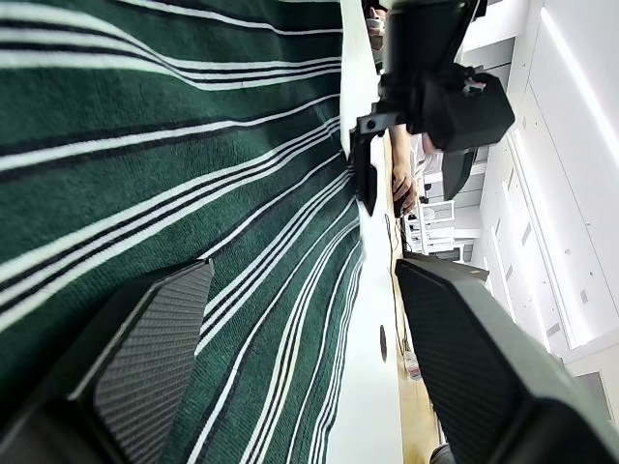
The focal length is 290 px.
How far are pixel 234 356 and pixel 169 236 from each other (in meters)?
0.05

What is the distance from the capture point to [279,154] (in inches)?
6.77

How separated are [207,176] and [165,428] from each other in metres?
0.09

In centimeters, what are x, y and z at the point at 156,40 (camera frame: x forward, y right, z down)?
(10.1, -5.2, -7.3)

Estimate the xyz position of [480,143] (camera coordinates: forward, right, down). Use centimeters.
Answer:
(22.6, 13.3, -8.2)

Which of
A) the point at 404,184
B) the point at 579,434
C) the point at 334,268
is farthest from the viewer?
the point at 404,184

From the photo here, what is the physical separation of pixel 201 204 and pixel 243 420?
0.09 m

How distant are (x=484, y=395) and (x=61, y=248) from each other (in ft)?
0.32

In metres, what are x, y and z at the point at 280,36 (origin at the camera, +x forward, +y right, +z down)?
(0.187, -0.017, -0.136)

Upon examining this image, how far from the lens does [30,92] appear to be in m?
0.07

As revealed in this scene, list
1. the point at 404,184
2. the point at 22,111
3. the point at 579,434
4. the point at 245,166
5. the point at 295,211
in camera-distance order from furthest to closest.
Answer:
1. the point at 404,184
2. the point at 295,211
3. the point at 245,166
4. the point at 22,111
5. the point at 579,434

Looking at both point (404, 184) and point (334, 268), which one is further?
point (404, 184)

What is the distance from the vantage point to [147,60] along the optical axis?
9.6 centimetres

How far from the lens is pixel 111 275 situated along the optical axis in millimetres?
79

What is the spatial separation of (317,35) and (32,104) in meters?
0.23

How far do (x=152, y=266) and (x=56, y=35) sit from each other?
64 mm

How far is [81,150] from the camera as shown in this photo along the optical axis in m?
0.08

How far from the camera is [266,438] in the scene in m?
0.12

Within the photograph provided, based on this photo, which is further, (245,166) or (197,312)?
(245,166)

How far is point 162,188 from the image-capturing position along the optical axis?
0.322 ft

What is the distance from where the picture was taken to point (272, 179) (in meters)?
0.16

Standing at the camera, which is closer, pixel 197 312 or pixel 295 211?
pixel 197 312

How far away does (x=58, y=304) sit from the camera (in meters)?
0.07
